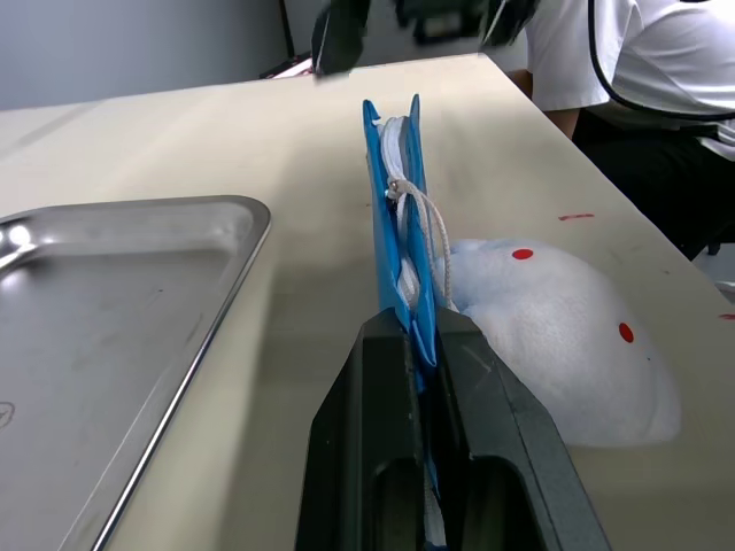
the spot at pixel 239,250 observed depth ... 9.7 in
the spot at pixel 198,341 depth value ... 7.7 in
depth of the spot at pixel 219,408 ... 6.9 in
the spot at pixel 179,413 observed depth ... 6.9 in
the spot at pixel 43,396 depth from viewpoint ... 7.6 in
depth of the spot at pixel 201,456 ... 6.2 in
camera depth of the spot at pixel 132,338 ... 8.6 in
